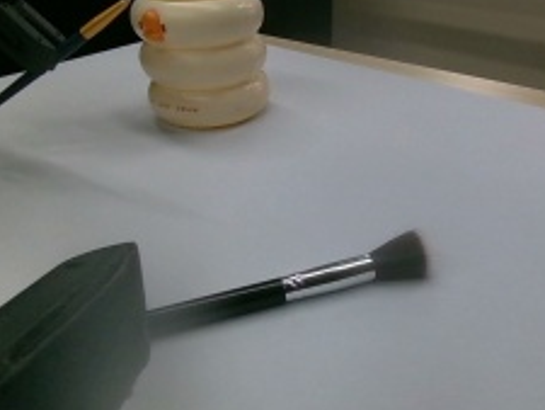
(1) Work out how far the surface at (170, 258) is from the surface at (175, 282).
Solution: ~2.2 centimetres
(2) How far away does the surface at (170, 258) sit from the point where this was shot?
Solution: ~29.6 centimetres
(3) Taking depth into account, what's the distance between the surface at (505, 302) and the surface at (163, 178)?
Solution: ~24.2 centimetres
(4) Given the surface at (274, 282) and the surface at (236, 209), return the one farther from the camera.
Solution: The surface at (236, 209)
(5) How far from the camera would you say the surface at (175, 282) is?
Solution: ~27.8 centimetres
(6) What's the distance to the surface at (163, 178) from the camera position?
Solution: ~38.0 centimetres
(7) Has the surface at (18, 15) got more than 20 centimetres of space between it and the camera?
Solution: Yes
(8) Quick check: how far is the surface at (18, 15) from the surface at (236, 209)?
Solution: ~18.3 centimetres
